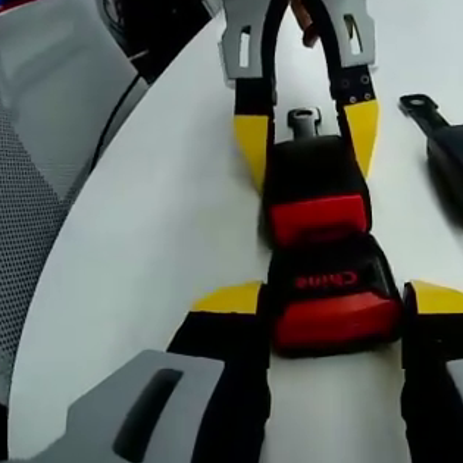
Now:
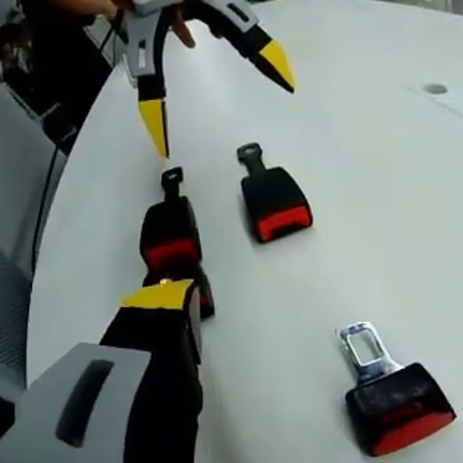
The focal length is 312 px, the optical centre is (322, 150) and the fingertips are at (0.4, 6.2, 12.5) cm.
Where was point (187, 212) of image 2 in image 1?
[346, 158]
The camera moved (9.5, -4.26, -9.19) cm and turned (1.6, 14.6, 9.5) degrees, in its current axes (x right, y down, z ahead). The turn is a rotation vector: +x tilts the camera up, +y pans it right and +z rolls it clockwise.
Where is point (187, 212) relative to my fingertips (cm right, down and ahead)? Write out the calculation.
In image 1: (346, 158)
Lens distortion: too large to triangulate
Depth ≈ 25.7 cm
Right of the camera ≈ -12.1 cm
Down from the camera ≈ 5.6 cm
Offset = (right, down, depth) − fingertips = (-12.1, 5.6, 25.7) − (0.4, 6.2, 12.5) = (-12.5, -0.6, 13.2) cm
Between the fingers? no
